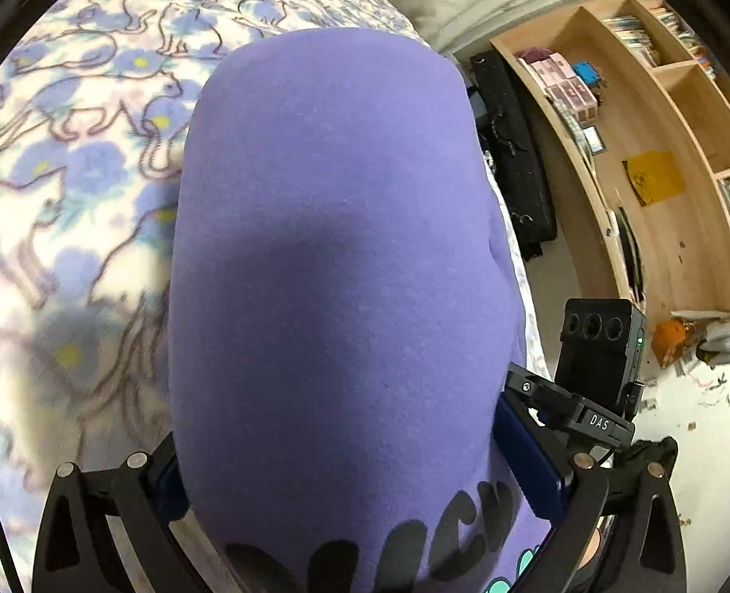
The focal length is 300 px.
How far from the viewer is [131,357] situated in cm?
11.1

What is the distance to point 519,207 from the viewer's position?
86.4 cm

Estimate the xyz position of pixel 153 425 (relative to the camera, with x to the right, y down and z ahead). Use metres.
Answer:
(-0.100, 0.060, 0.108)

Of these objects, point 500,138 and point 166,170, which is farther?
point 500,138

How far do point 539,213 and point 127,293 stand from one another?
1021 mm

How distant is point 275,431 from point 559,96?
125.8 centimetres

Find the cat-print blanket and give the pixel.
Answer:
(64, 212)

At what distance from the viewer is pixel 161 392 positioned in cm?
11.6

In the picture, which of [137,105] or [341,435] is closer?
[341,435]

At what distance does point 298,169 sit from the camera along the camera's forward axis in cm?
6.5

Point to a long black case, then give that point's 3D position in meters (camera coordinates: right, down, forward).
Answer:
(516, 163), at (0.495, -0.439, 0.835)

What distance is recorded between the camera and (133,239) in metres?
0.124

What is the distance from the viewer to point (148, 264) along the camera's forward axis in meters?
0.128

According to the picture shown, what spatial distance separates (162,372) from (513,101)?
1.146 meters

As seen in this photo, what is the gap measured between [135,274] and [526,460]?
7.25 inches

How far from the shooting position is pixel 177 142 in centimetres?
15.1

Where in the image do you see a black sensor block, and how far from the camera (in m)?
(599, 349), 0.181 m

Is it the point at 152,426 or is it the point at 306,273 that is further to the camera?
the point at 152,426

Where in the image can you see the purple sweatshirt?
(329, 251)

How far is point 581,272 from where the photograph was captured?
91.9 cm

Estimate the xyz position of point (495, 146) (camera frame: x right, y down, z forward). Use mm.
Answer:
(450, -522, 884)
